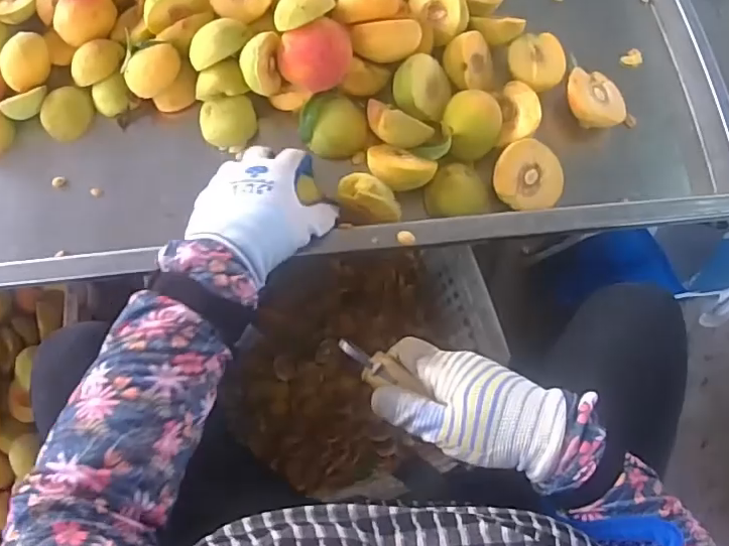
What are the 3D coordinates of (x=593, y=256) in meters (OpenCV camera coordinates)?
(0.307, -0.021, 0.785)

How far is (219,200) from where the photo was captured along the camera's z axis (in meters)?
0.46

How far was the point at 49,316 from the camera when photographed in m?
0.71

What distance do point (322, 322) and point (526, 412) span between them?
0.56 m

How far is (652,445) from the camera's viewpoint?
477 mm

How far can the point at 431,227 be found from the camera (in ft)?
1.72

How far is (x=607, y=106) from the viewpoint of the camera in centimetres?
57.5

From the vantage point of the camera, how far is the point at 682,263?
883mm

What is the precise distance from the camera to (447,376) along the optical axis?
15.97 inches

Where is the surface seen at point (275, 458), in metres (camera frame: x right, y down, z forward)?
(-0.124, 0.269, 0.864)

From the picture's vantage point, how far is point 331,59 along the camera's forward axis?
0.53 m

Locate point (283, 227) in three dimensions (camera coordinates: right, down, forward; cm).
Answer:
(-6.0, -3.3, 45.4)

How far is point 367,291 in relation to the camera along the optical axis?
93.9cm

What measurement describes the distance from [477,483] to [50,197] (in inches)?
19.38

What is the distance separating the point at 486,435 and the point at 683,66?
50.5cm
